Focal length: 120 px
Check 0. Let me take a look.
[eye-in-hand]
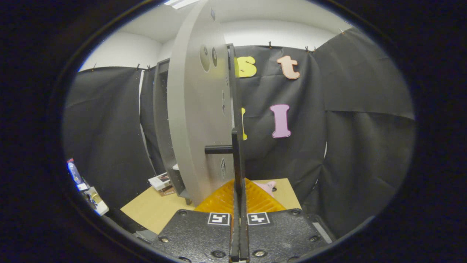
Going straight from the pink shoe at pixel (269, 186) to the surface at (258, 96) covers 77.5 cm.
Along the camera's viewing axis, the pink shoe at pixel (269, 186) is 63.3 cm out.
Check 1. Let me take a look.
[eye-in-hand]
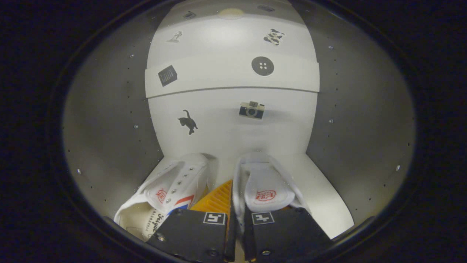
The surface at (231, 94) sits 19.5 cm from the camera.
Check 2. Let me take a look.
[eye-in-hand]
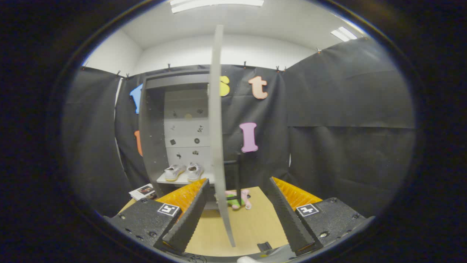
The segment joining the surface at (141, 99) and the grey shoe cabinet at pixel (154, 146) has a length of 31.8 cm.
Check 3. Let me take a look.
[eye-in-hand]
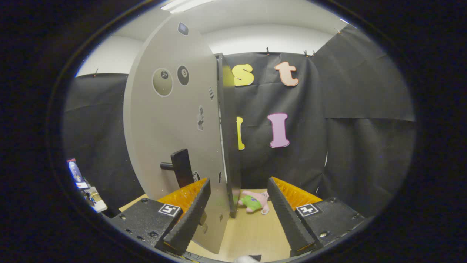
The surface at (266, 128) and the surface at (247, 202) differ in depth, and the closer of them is the surface at (247, 202).
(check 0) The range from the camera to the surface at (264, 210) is 7.4 cm.
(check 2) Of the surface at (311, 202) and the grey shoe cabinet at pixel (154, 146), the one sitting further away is the grey shoe cabinet at pixel (154, 146).
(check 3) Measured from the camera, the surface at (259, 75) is 88.4 cm away.
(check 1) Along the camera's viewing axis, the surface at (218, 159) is 24.1 cm out.
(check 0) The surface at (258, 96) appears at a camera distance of 91.7 cm.
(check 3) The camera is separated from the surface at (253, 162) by 94.0 cm.
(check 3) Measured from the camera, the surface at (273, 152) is 89.7 cm away.
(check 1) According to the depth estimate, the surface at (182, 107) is 20.4 cm from the camera.
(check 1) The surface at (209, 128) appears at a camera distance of 22.1 cm.
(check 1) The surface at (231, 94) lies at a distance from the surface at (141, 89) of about 18.5 cm.
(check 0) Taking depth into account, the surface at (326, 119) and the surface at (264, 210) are 107.0 cm apart.
